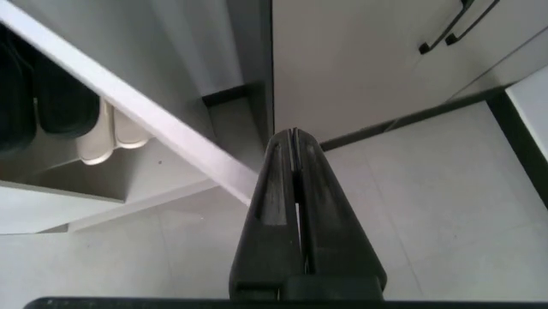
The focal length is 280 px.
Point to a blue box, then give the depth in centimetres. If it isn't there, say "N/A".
N/A
Looking at this photo, is point (417,164) or point (106,116) farther from where the picture was taken?
Point (417,164)
Estimate how far from the lens point (376,140) is. Report lengths in centimetres. Round it.
107 centimetres
Find the black slippers. Give the pixel, then the depth in centimetres. If it isn't there, say "N/A".
(34,94), 41 centimetres
